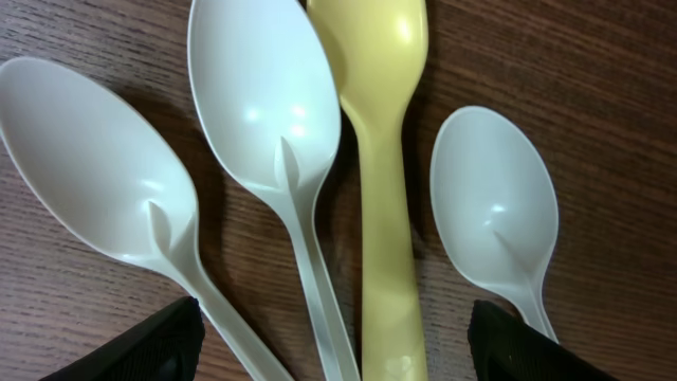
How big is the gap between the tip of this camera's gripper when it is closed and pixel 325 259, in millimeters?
20

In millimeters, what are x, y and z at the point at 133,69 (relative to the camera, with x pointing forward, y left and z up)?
(96, 57, 34)

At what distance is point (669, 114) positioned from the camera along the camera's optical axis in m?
0.113

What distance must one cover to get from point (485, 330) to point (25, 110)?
4.99 inches

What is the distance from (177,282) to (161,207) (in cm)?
2.2

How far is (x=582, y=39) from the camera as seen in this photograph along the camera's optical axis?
0.350 feet

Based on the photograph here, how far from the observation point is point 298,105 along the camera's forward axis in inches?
3.67

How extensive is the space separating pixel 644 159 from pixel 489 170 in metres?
0.060

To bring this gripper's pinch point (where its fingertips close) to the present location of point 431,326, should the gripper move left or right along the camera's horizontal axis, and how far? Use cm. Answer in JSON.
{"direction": "right", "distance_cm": 3.3}

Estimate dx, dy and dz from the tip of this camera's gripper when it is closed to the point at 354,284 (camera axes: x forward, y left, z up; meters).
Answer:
(0.018, -0.007, 0.004)

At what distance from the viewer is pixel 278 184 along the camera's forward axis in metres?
0.096

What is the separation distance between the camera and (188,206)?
9.9cm

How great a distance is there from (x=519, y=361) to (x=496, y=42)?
8.8 cm

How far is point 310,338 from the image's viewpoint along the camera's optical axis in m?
0.114

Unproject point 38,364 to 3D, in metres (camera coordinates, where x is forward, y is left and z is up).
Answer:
(0.107, 0.093, -0.055)

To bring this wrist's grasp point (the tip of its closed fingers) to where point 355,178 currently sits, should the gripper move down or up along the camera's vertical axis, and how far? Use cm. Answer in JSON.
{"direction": "up", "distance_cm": 3.8}

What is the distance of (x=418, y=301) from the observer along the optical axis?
10.7 centimetres

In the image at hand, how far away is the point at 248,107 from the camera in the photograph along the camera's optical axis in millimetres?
93

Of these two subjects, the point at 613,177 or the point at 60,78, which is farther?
the point at 613,177

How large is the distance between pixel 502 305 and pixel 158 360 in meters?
0.107

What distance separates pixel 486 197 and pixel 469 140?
0.070ft

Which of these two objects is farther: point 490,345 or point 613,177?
point 613,177

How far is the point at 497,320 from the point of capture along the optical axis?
0.079m

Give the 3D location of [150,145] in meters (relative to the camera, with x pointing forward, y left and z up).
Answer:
(0.094, 0.051, 0.012)

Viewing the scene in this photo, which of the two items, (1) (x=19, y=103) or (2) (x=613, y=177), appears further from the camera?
(2) (x=613, y=177)
